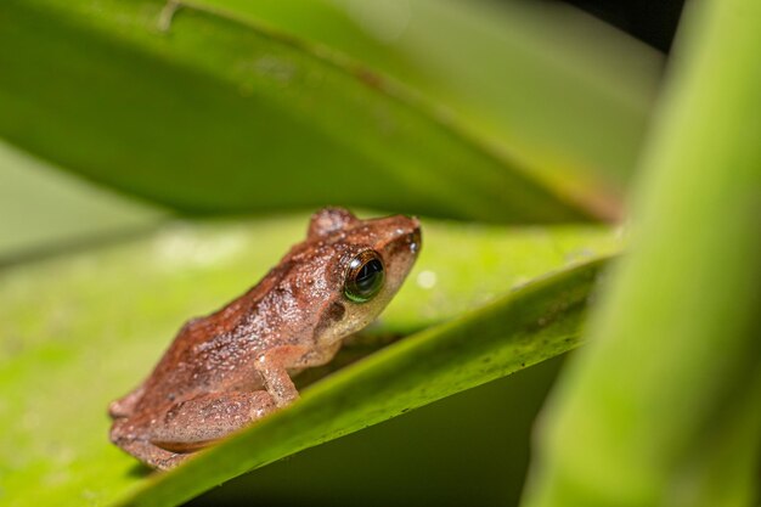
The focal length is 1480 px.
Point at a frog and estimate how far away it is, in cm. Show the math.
Position in the image: (266, 338)
Endpoints: (123, 450), (417, 219)
Size in pixels = √((417 - 123)² + (450 - 219)²) = 374 px
Physical size ≈ 2.4 cm
Depth = focal length · physical size / size in pixels = 1480 · 2.4 / 374 = 9.5 cm
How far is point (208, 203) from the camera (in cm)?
10.8
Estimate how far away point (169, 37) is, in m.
0.094
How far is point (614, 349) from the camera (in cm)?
5.7
